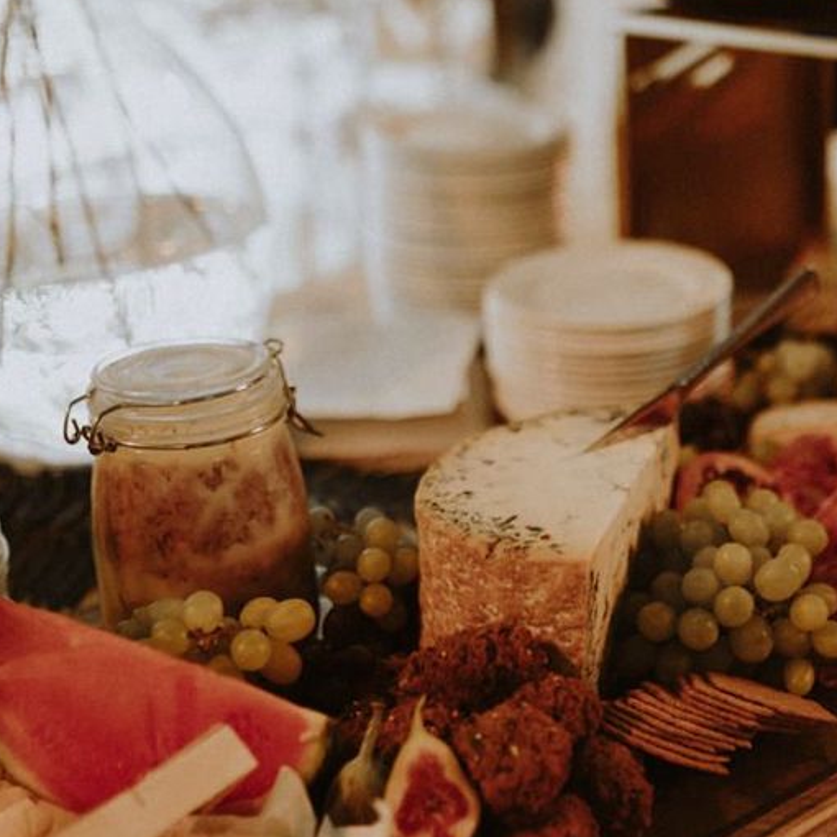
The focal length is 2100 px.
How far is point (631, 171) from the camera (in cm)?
160.3
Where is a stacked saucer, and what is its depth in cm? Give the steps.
Pixel: (601, 324)
Endpoints: (486, 356), (729, 288)
Size in pixels = sqrt((729 - 486)^2 + (356 - 288)^2) = 252 px
True size ≈ 17.0 cm
Distance from the camera = focal length * true size / size in pixels = 2100 * 17.0 / 252 = 141.7 cm
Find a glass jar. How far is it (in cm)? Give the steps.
Pixel: (194, 476)
Endpoints: (174, 345), (230, 611)
Size in pixels = sqrt((230 - 174)^2 + (611 - 345)^2) = 272 px
True size ≈ 14.1 cm
Distance from the camera = focal length * true size / size in pixels = 2100 * 14.1 / 272 = 108.9 cm
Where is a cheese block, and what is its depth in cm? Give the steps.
Pixel: (537, 529)
Endpoints: (422, 621), (672, 430)
Size in pixels = sqrt((672 - 422)^2 + (621 - 430)^2) = 315 px
True size ≈ 16.0 cm
Distance from the camera = focal length * true size / size in pixels = 2100 * 16.0 / 315 = 106.7 cm
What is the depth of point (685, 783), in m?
1.039
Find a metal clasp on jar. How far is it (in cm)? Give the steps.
Pixel: (115, 443)
Endpoints: (63, 434), (296, 397)
Size in pixels = sqrt((296 - 63)^2 + (434 - 397)^2) = 236 px
True size ≈ 12.1 cm
Distance from the camera = focal length * true size / size in pixels = 2100 * 12.1 / 236 = 107.7 cm
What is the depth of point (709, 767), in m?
1.039
